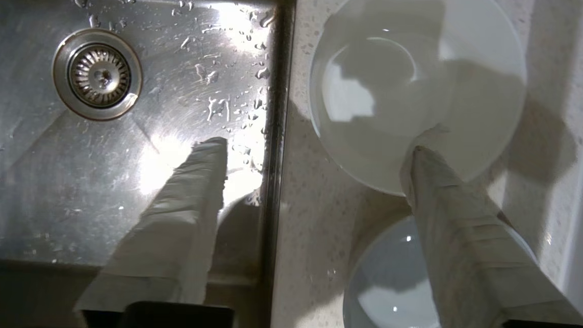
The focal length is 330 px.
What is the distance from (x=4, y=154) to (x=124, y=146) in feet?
0.552

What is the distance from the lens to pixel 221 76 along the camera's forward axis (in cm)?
44.5

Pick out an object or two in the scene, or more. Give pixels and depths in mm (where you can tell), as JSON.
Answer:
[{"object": "sink", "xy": [19, 192], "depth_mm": 449}, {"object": "table", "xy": [309, 232]}]

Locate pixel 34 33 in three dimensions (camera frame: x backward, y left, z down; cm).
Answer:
(-43.7, 34.6, -17.6)

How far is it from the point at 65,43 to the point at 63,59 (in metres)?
0.022

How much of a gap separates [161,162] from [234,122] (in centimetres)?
11.6

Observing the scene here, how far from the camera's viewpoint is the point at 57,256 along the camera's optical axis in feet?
1.494

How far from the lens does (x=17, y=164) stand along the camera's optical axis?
44.7 centimetres

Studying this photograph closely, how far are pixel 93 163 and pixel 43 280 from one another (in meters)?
0.183

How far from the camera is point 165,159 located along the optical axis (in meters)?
0.452

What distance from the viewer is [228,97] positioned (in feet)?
1.463

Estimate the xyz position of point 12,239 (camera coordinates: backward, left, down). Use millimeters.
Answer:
(-453, 397, 107)

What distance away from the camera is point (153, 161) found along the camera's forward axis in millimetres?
452

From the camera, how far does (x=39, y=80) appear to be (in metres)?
0.442

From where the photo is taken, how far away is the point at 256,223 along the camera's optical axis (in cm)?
44.7
